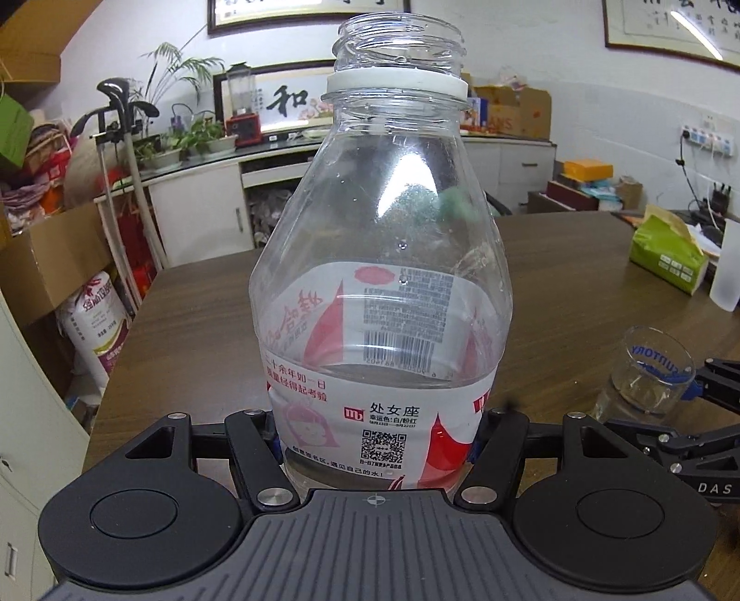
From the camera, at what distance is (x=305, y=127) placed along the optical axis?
1.708 m

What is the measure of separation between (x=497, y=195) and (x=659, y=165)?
0.914 meters

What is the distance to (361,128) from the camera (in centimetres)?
7.8

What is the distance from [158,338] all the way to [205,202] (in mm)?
1191

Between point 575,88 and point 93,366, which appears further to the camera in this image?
point 575,88

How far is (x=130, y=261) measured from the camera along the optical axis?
4.219 feet

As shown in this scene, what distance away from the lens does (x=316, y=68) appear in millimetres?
1586

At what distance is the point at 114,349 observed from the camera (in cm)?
117.3

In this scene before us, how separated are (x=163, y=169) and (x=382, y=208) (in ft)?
5.320

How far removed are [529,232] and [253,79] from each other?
159.5 cm

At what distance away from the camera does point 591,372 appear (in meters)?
0.280

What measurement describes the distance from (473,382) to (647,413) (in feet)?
0.550

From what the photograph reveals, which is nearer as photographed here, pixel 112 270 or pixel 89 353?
pixel 89 353

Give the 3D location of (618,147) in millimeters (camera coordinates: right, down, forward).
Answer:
(1180, -819, 1259)

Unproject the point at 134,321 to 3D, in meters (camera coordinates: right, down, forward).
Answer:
(-0.320, 0.011, 0.370)

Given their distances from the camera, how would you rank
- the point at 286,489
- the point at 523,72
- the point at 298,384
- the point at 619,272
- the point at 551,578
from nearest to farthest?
the point at 551,578 < the point at 286,489 < the point at 298,384 < the point at 619,272 < the point at 523,72

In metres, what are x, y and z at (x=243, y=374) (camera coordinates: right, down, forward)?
(-0.124, 0.056, 0.295)

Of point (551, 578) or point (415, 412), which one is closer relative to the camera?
point (551, 578)

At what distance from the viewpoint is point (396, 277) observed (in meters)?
0.074

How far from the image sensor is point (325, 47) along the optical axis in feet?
5.051

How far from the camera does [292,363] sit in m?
0.084

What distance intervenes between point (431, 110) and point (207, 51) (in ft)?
6.940

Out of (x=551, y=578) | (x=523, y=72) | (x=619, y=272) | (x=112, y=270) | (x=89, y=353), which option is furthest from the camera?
(x=523, y=72)
